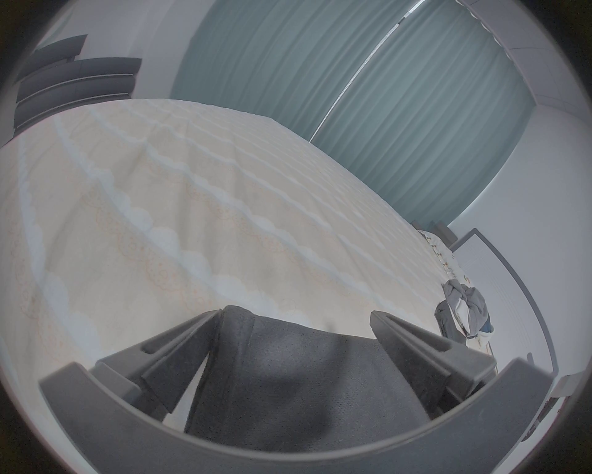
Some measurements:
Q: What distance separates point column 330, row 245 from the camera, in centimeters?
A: The camera is 20.7 cm from point column 330, row 245.
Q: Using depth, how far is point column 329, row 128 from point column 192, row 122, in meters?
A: approx 1.247 m
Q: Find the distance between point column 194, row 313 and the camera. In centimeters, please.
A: Depth: 7.7 cm.
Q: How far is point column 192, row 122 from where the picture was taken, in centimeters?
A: That's 25.6 cm.
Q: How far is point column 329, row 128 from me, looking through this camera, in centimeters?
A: Somewhere near 117.9 cm.
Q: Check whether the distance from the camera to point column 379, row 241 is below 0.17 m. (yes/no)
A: no
